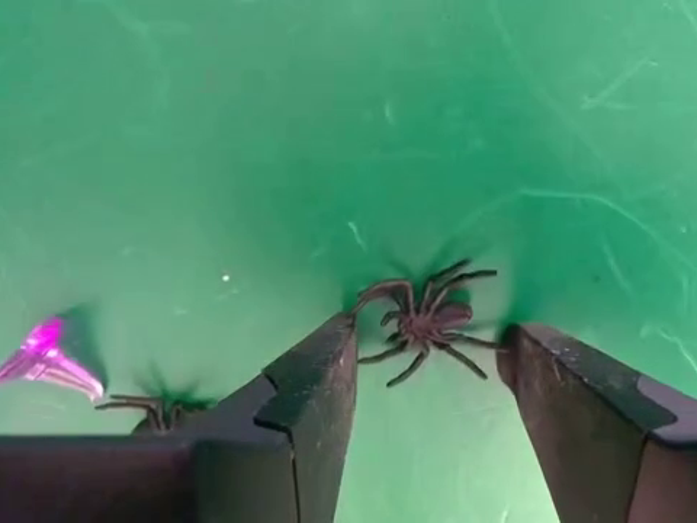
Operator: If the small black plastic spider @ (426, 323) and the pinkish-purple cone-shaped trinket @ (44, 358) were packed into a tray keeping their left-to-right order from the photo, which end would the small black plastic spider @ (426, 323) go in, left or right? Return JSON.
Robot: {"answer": "right"}
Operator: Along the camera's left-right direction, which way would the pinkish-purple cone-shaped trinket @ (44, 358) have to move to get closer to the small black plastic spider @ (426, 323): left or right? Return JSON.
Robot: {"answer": "right"}
